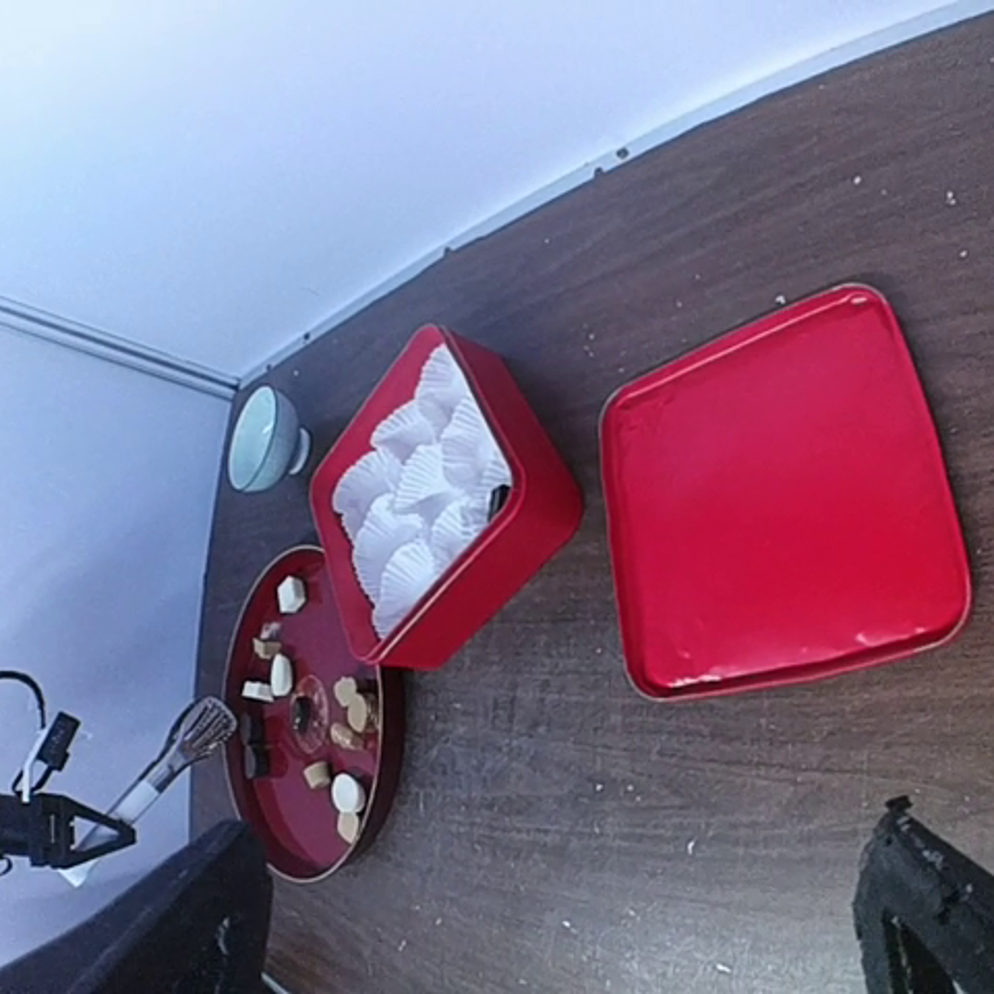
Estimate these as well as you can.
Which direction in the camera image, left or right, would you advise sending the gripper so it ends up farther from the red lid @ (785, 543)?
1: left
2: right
1: left
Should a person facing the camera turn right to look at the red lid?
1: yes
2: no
2: no
